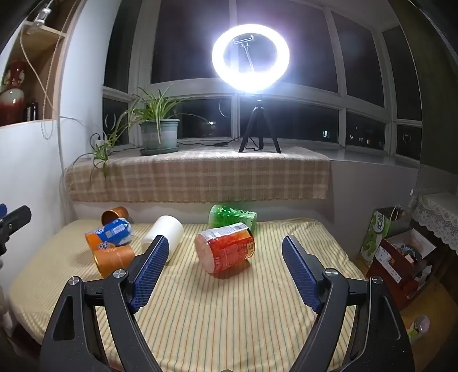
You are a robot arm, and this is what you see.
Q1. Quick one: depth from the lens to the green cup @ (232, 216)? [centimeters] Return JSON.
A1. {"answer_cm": 43.3}

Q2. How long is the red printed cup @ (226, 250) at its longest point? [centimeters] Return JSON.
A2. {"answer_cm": 11.5}

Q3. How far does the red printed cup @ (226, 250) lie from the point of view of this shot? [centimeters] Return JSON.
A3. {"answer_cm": 29.2}

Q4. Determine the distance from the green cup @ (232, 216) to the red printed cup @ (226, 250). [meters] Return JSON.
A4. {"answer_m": 0.147}

